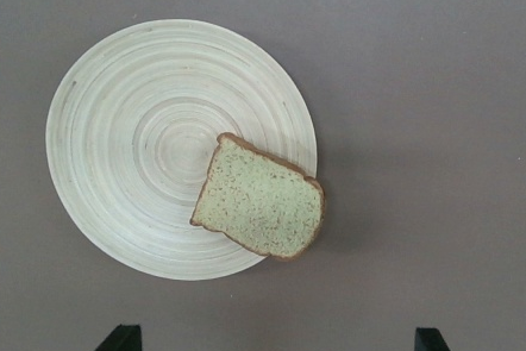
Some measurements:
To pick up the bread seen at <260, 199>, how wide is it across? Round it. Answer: 14 cm.
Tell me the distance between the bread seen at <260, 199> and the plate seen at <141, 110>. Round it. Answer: 17 cm.
